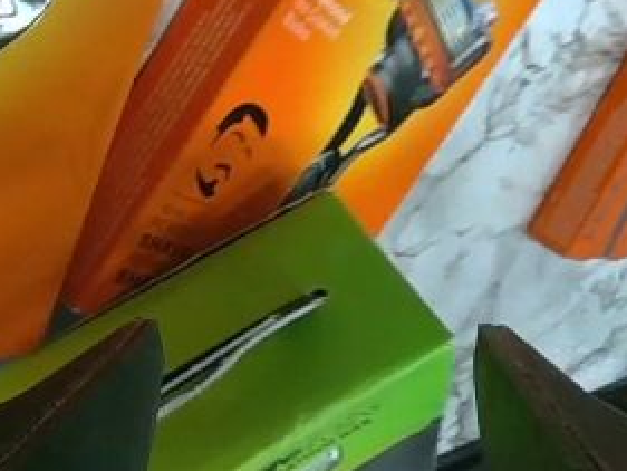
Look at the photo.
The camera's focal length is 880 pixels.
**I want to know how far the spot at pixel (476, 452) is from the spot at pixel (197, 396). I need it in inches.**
It's about 16.8 in.

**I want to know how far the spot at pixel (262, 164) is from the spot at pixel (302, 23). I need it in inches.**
It's about 1.5 in.

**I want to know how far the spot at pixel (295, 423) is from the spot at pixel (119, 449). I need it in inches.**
It's about 2.7 in.

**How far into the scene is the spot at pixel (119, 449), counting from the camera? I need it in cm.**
It's about 12.4 cm away.

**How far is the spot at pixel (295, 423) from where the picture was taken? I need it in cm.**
18.7 cm or so.

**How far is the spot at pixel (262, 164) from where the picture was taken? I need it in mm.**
Around 222 mm.

